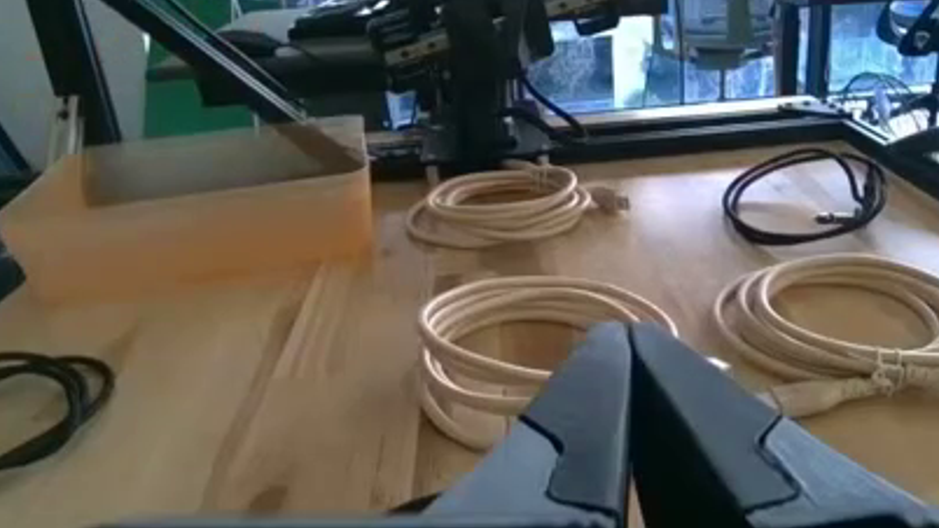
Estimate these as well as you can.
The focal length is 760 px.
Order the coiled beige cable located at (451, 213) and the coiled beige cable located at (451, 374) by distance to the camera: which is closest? coiled beige cable located at (451, 374)
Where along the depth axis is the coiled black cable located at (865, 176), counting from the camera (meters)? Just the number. 0.637
